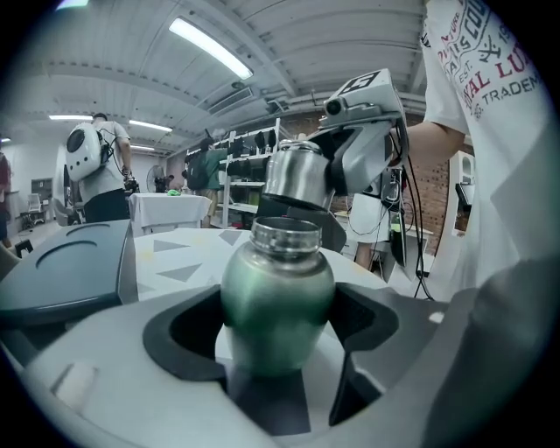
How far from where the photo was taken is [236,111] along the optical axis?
2.264m

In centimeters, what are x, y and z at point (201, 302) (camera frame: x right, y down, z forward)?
(-4.7, 5.1, 6.9)

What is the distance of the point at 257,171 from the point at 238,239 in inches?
79.34

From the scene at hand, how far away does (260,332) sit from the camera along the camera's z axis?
0.067m

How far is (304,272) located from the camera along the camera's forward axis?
0.071m

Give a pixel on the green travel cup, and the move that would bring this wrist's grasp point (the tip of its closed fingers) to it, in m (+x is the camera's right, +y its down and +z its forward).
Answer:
[276, 285], offset (-0.008, -0.018, -0.043)

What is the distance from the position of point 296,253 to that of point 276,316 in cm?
4.1

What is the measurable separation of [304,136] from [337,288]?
2.267m

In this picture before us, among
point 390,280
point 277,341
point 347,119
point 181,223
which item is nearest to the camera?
point 277,341

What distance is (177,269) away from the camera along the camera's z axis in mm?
185

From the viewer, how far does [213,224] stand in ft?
8.776

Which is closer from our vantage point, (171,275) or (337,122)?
(337,122)

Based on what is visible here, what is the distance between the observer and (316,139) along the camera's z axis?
13.4cm

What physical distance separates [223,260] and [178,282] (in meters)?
0.096

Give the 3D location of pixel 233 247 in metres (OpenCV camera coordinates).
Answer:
(-0.107, 0.063, 0.311)

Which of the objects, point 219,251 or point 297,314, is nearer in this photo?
point 297,314

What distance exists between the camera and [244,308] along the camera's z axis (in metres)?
0.069

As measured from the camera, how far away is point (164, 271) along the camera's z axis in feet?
0.562
